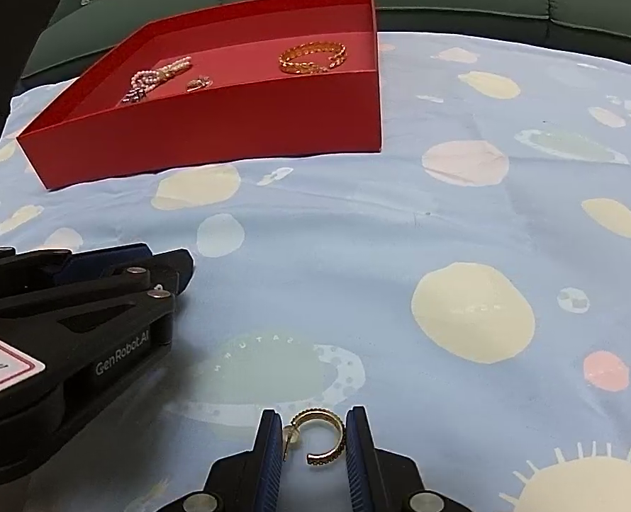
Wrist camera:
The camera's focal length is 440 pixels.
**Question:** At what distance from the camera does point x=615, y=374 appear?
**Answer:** 12.8 cm

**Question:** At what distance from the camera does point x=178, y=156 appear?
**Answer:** 25.3 cm

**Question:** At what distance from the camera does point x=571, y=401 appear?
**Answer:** 12.5 cm

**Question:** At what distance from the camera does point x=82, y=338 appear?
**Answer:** 8.6 cm

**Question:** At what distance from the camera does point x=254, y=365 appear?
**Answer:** 15.4 cm

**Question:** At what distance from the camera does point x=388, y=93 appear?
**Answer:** 29.3 cm

